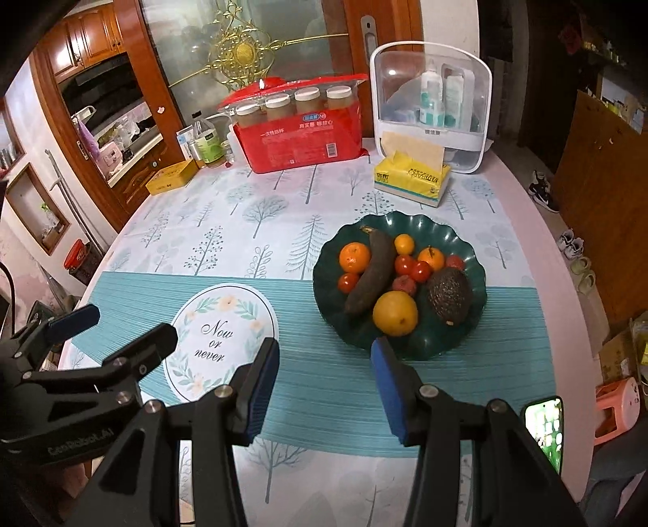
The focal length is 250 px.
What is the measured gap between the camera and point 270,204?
48.9cm

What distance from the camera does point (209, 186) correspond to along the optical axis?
59.6cm

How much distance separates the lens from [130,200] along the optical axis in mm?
1165

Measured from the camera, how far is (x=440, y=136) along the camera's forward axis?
0.40m

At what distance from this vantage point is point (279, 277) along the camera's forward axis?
37.3cm

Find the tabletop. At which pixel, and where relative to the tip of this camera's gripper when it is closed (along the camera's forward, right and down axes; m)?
(506, 194), offset (0.286, 0.401, -0.223)

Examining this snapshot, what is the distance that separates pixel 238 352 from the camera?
12.19 inches

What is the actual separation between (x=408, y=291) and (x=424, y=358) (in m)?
0.08

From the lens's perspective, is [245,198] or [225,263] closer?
[225,263]

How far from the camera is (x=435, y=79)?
0.37 m

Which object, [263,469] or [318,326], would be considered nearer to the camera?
[263,469]

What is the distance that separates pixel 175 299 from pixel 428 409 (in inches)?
17.00

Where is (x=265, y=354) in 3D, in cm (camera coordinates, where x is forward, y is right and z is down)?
(10.3, -2.6, 3.3)

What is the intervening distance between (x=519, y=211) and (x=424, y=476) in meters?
0.54

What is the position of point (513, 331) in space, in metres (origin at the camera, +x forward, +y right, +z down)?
(0.260, 0.257, 0.071)

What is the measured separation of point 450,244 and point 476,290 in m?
0.09

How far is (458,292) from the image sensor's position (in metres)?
0.25

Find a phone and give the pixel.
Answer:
(544, 429)
